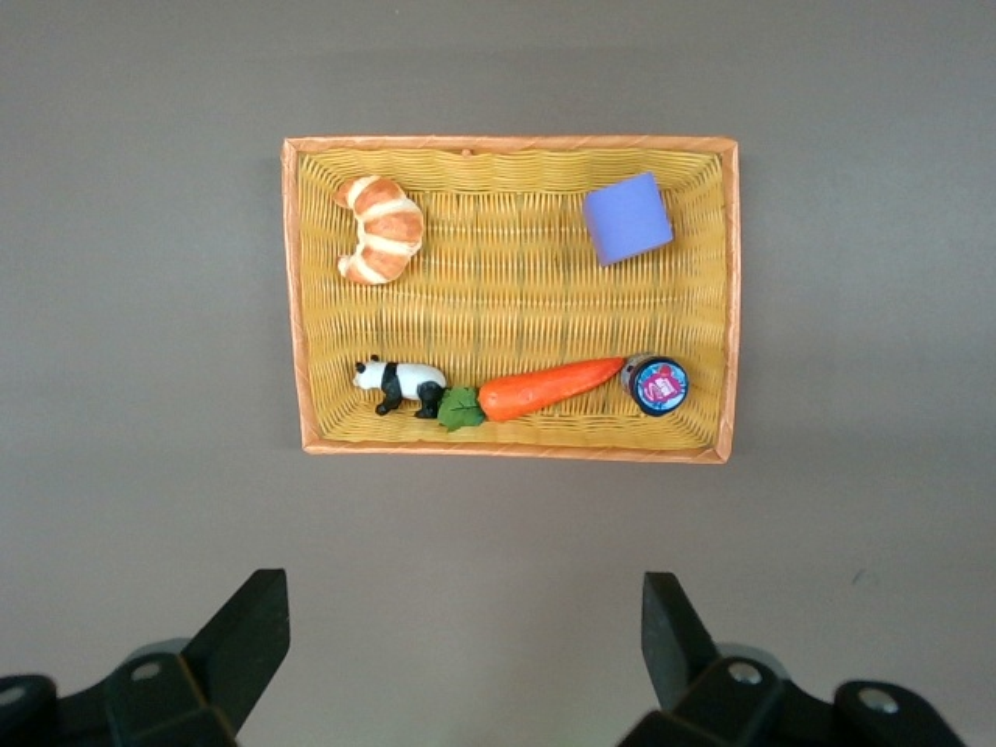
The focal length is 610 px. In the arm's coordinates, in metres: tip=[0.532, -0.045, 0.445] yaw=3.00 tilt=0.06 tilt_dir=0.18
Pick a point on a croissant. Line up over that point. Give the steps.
Croissant: at (389, 218)
Spot straight below the gripper: (515, 400)
Error right in the picture ~ -0.107 m
Error up in the picture ~ 0.165 m
Picture right, in the arm's axes = (cos(yaw), sin(yaw)) = (cos(3.00), sin(3.00)) = (-0.990, 0.141)
Picture up, in the arm's axes = (-sin(yaw), cos(yaw)) = (-0.141, -0.990)
Move = error right * picture right + error up * picture up = -0.107 * (-0.990, 0.141) + 0.165 * (-0.141, -0.990) = (0.083, -0.178) m
Goal = tip + move = (0.532, -0.045) + (0.083, -0.178) = (0.615, -0.223) m
Distance to move = sqrt(0.083**2 + (-0.178)**2) = 0.196 m
Lined up to begin with (within 0.02 m)? 0.196 >= 0.02, so no
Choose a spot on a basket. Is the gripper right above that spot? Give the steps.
Basket: at (506, 291)
Spot straight below the gripper: (515, 400)
Error right in the picture ~ -0.007 m
Error up in the picture ~ 0.102 m
Picture right, in the arm's axes = (cos(yaw), sin(yaw)) = (cos(3.00), sin(3.00)) = (-0.990, 0.141)
Picture up, in the arm's axes = (-sin(yaw), cos(yaw)) = (-0.141, -0.990)
Move = error right * picture right + error up * picture up = -0.007 * (-0.990, 0.141) + 0.102 * (-0.141, -0.990) = (-0.007, -0.102) m
Goal = tip + move = (0.532, -0.045) + (-0.007, -0.102) = (0.525, -0.147) m
Distance to move = sqrt((-0.007)**2 + (-0.102)**2) = 0.102 m
Lined up (within 0.02 m)? 0.102 >= 0.02, so no
